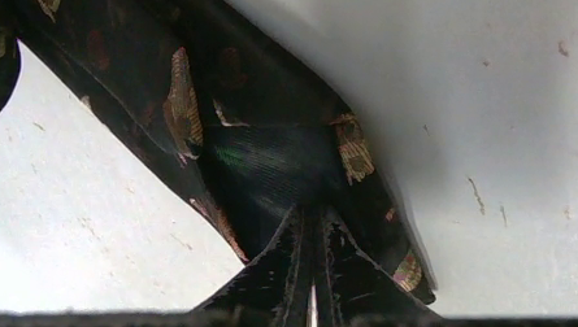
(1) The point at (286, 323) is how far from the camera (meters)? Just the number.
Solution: 0.08
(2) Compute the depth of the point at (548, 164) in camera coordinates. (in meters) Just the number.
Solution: 0.10
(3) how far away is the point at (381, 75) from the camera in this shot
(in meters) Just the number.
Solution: 0.12
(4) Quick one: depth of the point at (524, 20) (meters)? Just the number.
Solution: 0.09
